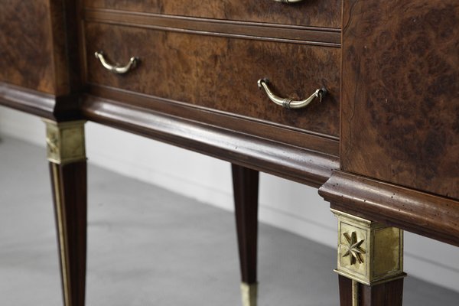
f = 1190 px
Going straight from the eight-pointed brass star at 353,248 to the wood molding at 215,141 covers 0.32 metres.
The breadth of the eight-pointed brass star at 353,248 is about 0.04 metres.
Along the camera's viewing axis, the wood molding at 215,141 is 1.77 metres out.
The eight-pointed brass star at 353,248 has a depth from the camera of 1.55 metres.
